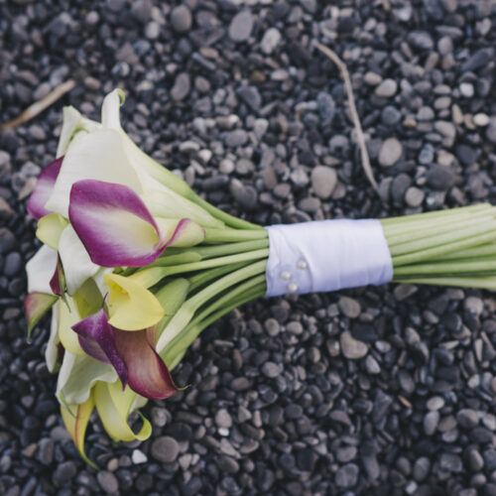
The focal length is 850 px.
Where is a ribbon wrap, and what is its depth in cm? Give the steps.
Location: (326, 256)
Edges: (267, 262), (388, 250)
Span in the image = √((388 - 267)² + (262 - 250)²) = 122 px
Real span ≈ 9.0 cm
Distance = focal length × real span / span in the image = 850 × 9.0 / 122 = 62.7 cm
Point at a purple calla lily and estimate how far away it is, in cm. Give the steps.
Location: (122, 225)
Edges: (69, 206), (196, 242)
Span in the image = √((196 - 69)² + (242 - 206)²) = 132 px
Real span ≈ 8.1 cm
Distance = focal length × real span / span in the image = 850 × 8.1 / 132 = 52.2 cm
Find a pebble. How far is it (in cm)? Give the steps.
Location: (323, 181)
Edges: (322, 166), (324, 198)
Span in the image = √((324 - 322)² + (198 - 166)²) = 32 px
Real span ≈ 2.7 cm
Distance = focal length × real span / span in the image = 850 × 2.7 / 32 = 71.7 cm
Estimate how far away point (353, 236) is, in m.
0.630
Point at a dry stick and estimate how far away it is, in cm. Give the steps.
Location: (354, 113)
Edges: (320, 44), (378, 192)
Span in the image = √((378 - 320)² + (192 - 44)²) = 159 px
Real span ≈ 13.7 cm
Distance = focal length × real span / span in the image = 850 × 13.7 / 159 = 73.2 cm
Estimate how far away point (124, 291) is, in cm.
51.7
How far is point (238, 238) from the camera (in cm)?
60.6
